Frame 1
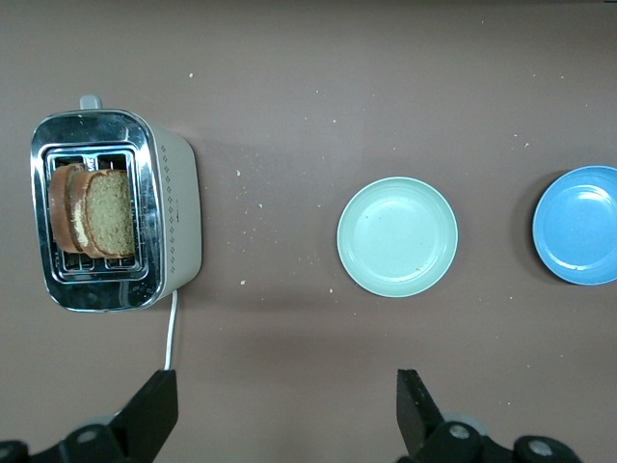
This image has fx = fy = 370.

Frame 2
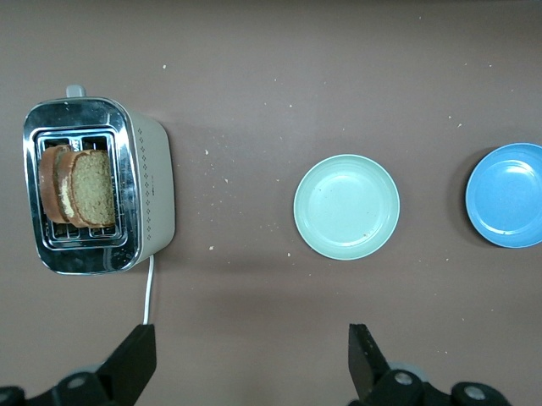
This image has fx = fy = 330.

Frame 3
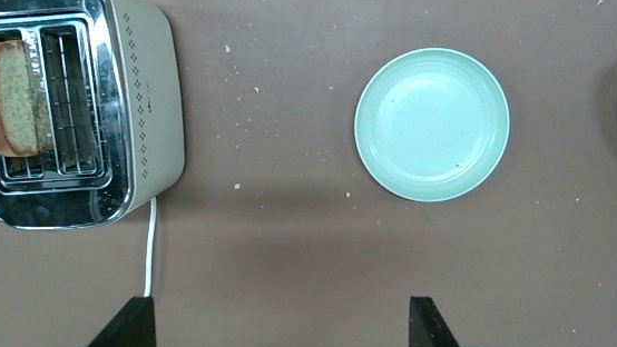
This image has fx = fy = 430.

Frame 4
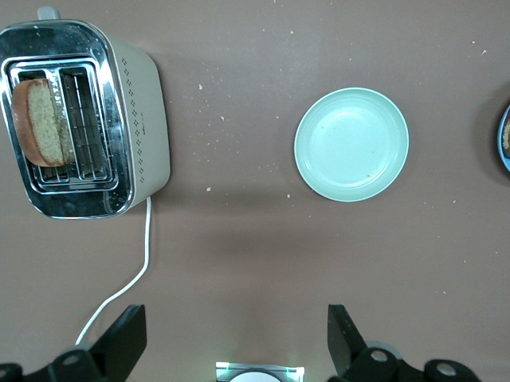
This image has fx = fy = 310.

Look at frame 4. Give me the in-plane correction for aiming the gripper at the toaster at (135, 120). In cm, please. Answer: left 15.6 cm, up 14.0 cm
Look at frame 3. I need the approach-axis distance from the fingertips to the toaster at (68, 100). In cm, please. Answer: about 26.4 cm
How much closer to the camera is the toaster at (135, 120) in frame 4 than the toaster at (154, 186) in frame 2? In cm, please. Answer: 9.8 cm
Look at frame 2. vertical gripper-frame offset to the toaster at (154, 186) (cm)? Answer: up 6.3 cm
